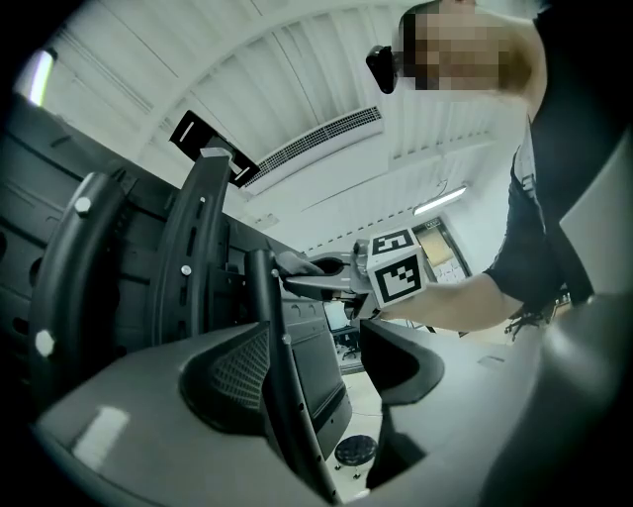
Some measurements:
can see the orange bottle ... N
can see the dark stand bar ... Y
